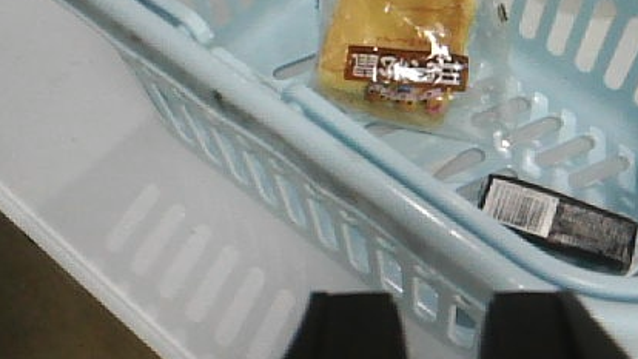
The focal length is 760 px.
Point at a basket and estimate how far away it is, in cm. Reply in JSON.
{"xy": [402, 210], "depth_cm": 20.4}
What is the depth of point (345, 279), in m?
0.39
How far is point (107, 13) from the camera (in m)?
0.24
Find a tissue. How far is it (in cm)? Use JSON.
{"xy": [558, 222], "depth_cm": 34.6}
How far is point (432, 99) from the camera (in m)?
0.39
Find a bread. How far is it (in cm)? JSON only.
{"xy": [396, 43], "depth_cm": 39.4}
